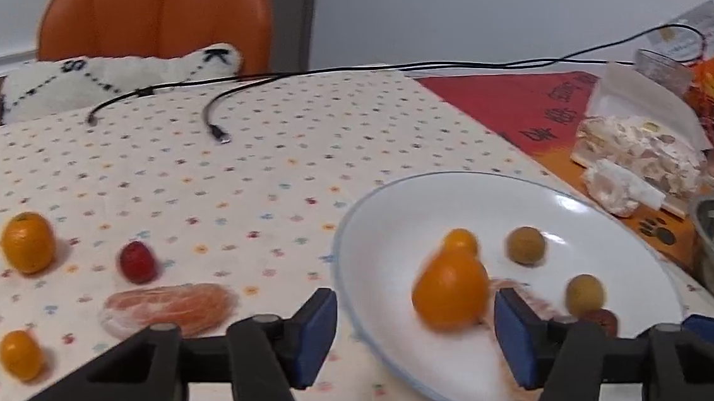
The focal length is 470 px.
width (the small brownish-green round fruit at (525, 245)): 2.7 centimeters
real distance the red fruit at (136, 262) to the orange at (452, 288): 17.9 centimeters
